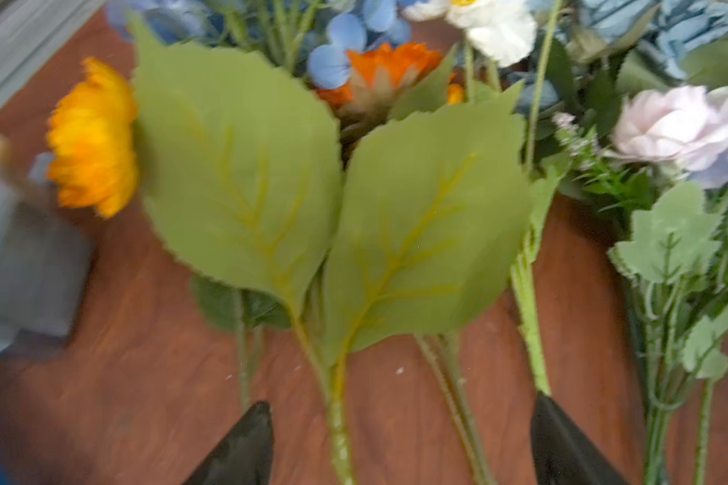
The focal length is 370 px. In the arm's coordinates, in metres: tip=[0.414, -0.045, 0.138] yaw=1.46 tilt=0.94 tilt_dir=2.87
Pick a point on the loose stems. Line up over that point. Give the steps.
Loose stems: at (339, 431)
Going straight down, the gripper lands at: (352, 410)
Offset right in the image ≈ -0.008 m
Offset up in the image ≈ -0.008 m
Image right, in the arm's axes = (cos(yaw), sin(yaw)) = (cos(1.46), sin(1.46)) = (0.111, 0.994)
Image up, in the arm's axes = (-sin(yaw), cos(yaw)) = (-0.994, 0.111)
Move = offset right * image right + offset up * image up = -0.008 * (0.111, 0.994) + (-0.008) * (-0.994, 0.111) = (0.007, -0.009) m
New position = tip + move = (0.414, -0.045) + (0.007, -0.009) = (0.421, -0.054) m
Length of the move = sqrt(0.007^2 + (-0.009)^2) = 0.011 m
Lined up to begin with (within 0.02 m)? 0.011 < 0.02, so yes
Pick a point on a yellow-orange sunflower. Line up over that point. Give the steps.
Yellow-orange sunflower: at (93, 137)
Going straight down, the gripper lands at: (352, 410)
Offset right in the image ≈ -0.116 m
Offset up in the image ≈ 0.093 m
Image right, in the arm's axes = (cos(yaw), sin(yaw)) = (cos(1.46), sin(1.46)) = (0.111, 0.994)
Image up, in the arm's axes = (-sin(yaw), cos(yaw)) = (-0.994, 0.111)
Move = offset right * image right + offset up * image up = -0.116 * (0.111, 0.994) + 0.093 * (-0.994, 0.111) = (-0.105, -0.105) m
New position = tip + move = (0.414, -0.045) + (-0.105, -0.105) = (0.309, -0.150) m
Length of the move = sqrt((-0.105)^2 + (-0.105)^2) = 0.148 m
Lined up to begin with (within 0.02 m)? 0.148 >= 0.02, so no
